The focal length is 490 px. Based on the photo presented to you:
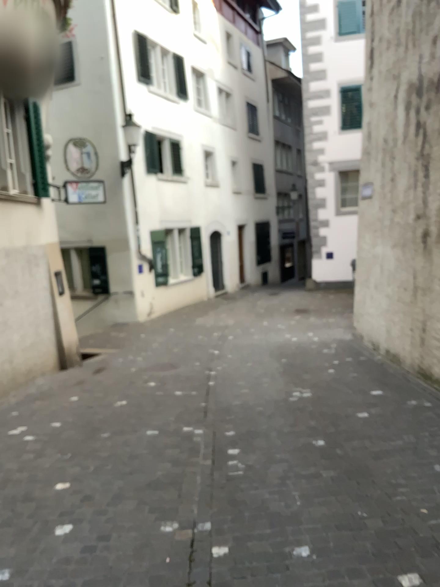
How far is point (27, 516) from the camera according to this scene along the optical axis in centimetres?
299

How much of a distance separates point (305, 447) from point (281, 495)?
2.80ft

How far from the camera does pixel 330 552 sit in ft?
7.89

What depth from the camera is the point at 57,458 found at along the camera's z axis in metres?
3.95

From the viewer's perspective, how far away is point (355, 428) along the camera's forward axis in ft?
13.8

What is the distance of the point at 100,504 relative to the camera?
311cm

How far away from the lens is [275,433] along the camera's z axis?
4277 mm

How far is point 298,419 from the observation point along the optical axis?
15.0 feet

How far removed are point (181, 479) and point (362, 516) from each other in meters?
1.29

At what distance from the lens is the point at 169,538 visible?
2.67 metres

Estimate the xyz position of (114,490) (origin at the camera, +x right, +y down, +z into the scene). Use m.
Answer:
(-0.70, 1.37, 3.31)

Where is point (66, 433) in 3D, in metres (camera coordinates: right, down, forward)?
(-1.42, 1.36, 4.59)

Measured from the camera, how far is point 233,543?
8.45 ft

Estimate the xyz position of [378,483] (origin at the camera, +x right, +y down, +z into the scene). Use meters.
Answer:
(1.01, 1.25, 3.13)
